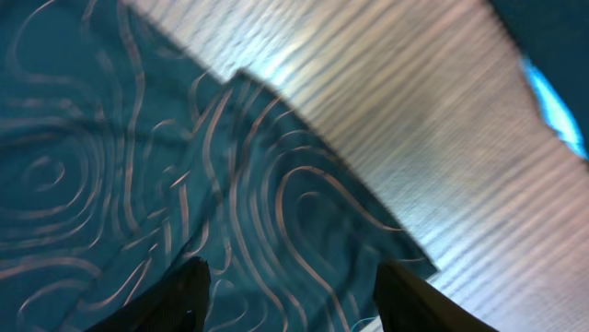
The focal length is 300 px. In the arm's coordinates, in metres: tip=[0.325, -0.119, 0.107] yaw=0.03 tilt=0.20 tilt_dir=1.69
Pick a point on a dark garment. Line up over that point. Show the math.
Dark garment: at (167, 166)
Where the gripper would land: (295, 176)
Error right in the picture: about -0.092 m
Error up in the picture: about 0.006 m
Picture right, in the arm's axes = (cos(yaw), sin(yaw)) = (cos(0.03), sin(0.03)) = (1.000, 0.030)
Picture up, in the arm's axes = (-sin(yaw), cos(yaw)) = (-0.030, 1.000)
Move = error right * picture right + error up * picture up = -0.092 * (1.000, 0.030) + 0.006 * (-0.030, 1.000) = (-0.092, 0.003) m
Goal = tip + move = (0.325, -0.119) + (-0.092, 0.003) = (0.233, -0.116) m
Distance to move = sqrt((-0.092)^2 + 0.003^2) = 0.092 m
Lined up before moving (within 0.02 m)? 0.092 >= 0.02, so no
